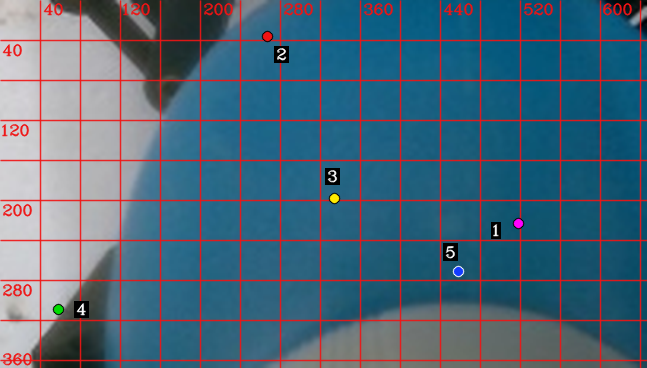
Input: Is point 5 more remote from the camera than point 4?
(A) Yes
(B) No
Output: (B) No
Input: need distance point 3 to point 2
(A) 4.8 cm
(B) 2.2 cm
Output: (B) 2.2 cm
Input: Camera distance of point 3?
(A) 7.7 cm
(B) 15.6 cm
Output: (A) 7.7 cm
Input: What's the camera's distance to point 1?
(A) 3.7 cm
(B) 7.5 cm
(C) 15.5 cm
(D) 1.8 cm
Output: (B) 7.5 cm
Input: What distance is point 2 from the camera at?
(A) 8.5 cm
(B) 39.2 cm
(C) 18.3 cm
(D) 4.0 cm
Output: (A) 8.5 cm
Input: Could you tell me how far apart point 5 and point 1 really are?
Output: 0.9 cm
